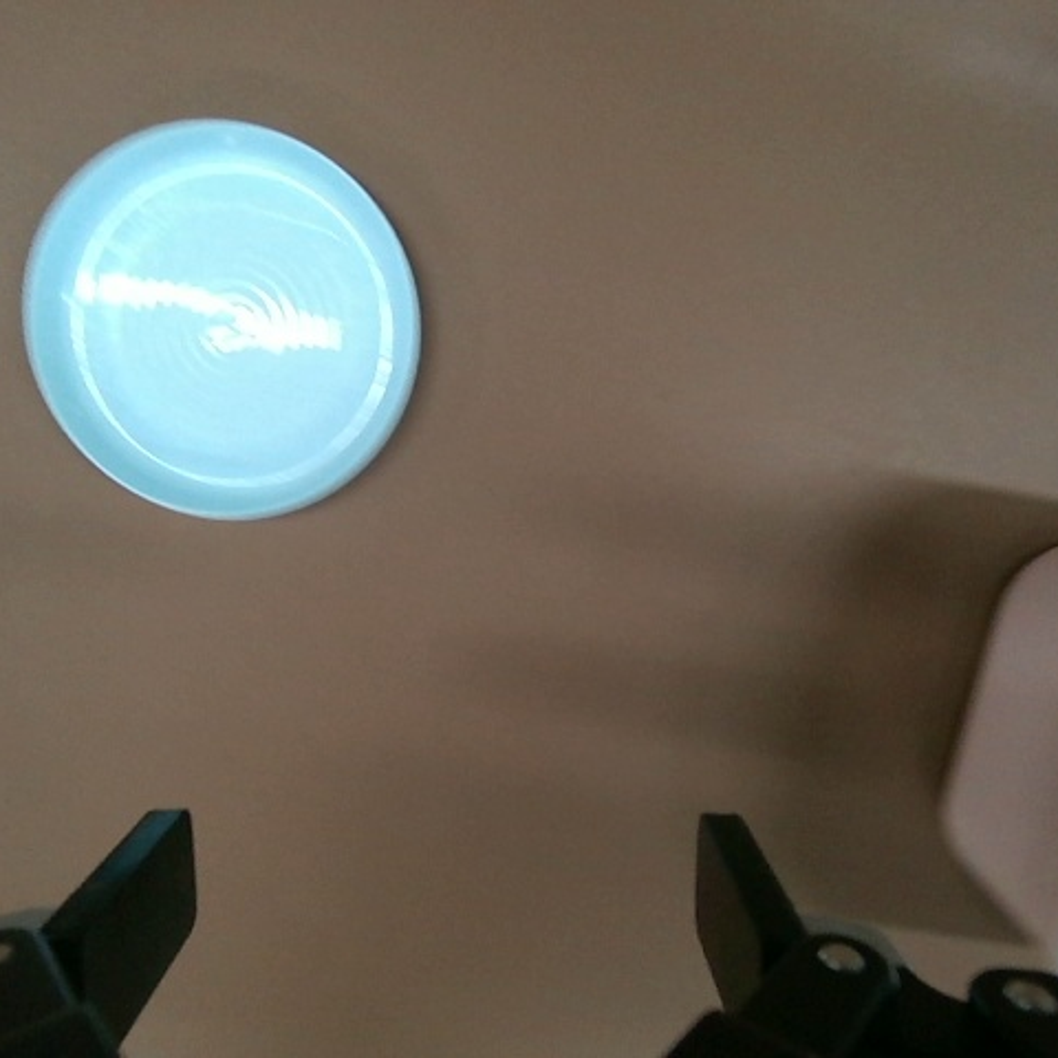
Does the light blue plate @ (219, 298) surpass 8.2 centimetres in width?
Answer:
Yes
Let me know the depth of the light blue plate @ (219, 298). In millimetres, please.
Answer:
419 millimetres
